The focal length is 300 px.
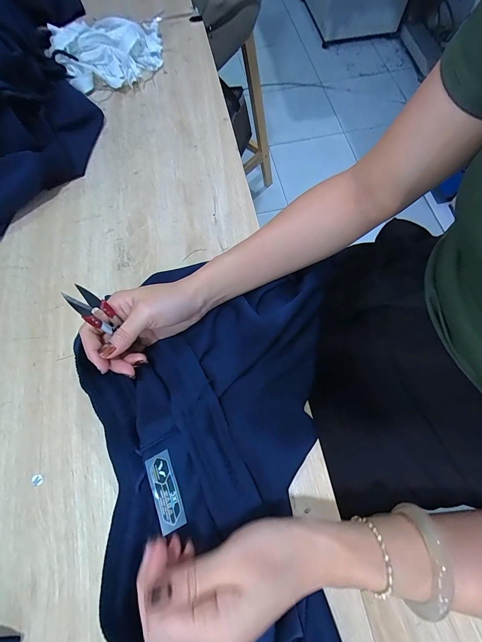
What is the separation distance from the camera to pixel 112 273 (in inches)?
16.04

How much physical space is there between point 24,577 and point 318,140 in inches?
70.26

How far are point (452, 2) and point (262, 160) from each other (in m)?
1.423

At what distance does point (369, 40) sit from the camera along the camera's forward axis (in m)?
1.715

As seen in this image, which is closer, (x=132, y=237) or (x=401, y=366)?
(x=401, y=366)

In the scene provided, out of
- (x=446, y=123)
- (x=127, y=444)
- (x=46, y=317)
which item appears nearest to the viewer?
(x=446, y=123)

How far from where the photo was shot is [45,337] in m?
0.375

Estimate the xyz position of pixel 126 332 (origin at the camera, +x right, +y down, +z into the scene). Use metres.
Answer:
(-0.113, 0.012, 0.299)

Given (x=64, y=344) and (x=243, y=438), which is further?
(x=64, y=344)

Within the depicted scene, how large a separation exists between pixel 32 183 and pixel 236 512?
0.498 metres

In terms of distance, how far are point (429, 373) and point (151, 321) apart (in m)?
0.295

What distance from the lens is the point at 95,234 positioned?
16.95 inches

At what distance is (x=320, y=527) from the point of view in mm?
223

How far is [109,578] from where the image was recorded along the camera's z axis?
9.76 inches

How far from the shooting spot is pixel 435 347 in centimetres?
32.1

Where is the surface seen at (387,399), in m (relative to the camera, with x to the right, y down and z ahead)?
(0.163, 0.087, 0.337)

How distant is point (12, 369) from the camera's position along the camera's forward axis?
0.360 meters

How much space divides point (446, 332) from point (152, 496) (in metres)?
0.333

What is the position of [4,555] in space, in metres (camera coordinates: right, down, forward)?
(-0.230, 0.229, 0.296)

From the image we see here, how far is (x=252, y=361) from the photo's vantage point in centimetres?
33.2

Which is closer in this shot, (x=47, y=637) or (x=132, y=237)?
(x=47, y=637)

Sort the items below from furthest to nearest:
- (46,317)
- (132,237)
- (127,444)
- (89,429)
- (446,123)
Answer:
(132,237) > (46,317) > (89,429) > (127,444) > (446,123)

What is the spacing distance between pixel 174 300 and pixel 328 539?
0.238m
